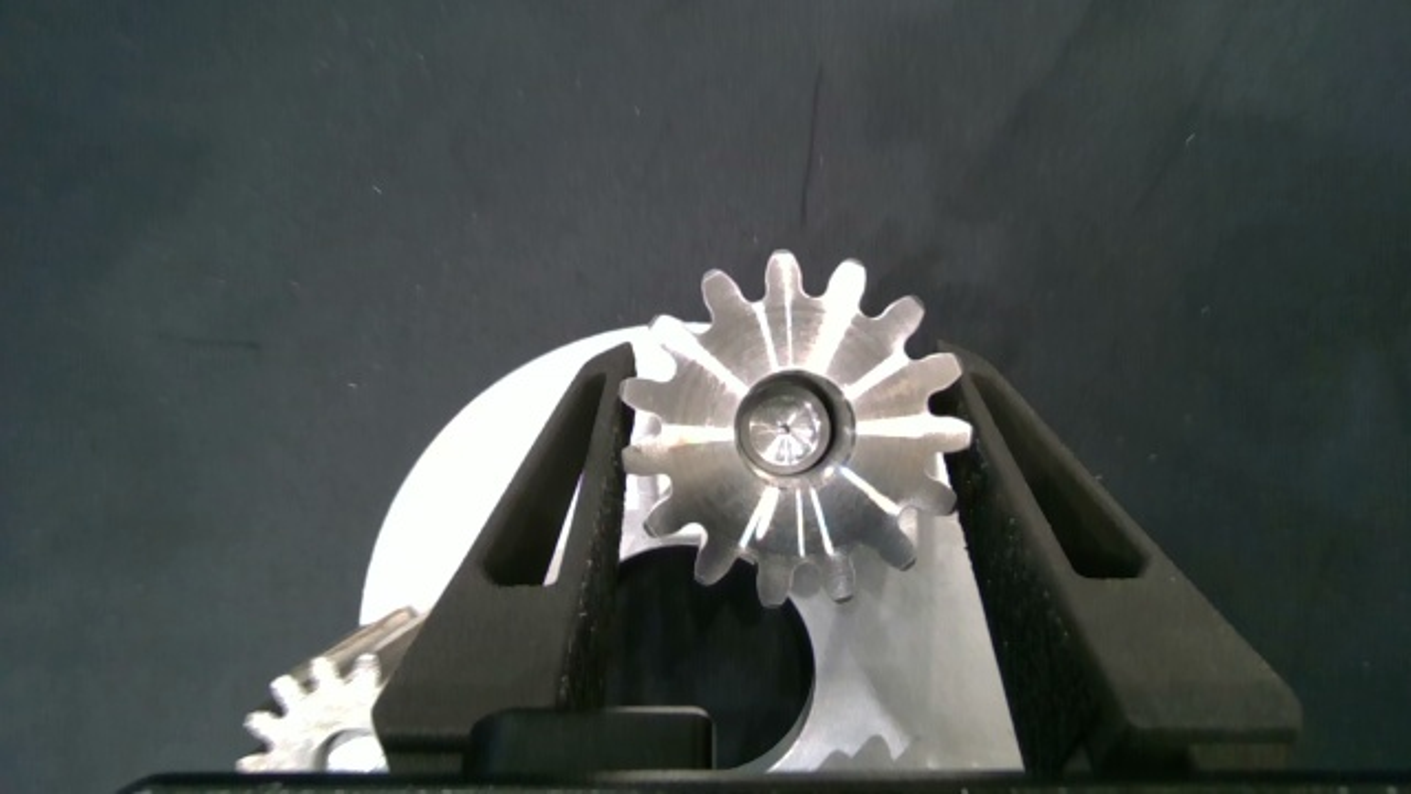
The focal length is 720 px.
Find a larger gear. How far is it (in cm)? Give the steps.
Position in the image: (796, 448)
Opposite edges: (778, 252), (808, 564)
Size in the image = sqrt((808 - 778)**2 + (564 - 252)**2) = 313 px
Real size ~ 4.3 cm
Depth = focal length * real size / size in the image = 720 * 4.3 / 313 = 9.9 cm
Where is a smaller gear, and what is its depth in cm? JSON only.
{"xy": [320, 739], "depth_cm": 11.9}
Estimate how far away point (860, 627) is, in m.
0.139
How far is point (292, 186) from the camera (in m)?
0.156
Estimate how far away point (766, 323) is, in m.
0.098
